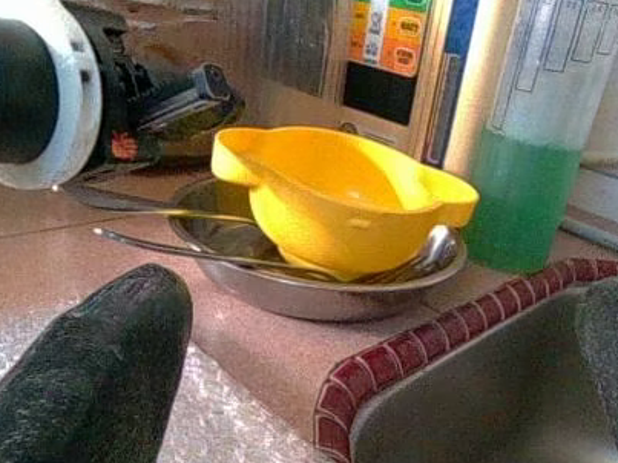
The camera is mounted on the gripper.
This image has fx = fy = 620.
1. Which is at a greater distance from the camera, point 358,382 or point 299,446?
point 358,382
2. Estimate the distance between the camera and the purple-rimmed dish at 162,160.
no purple-rimmed dish in view
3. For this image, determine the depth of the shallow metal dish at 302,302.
roughly 29.1 cm
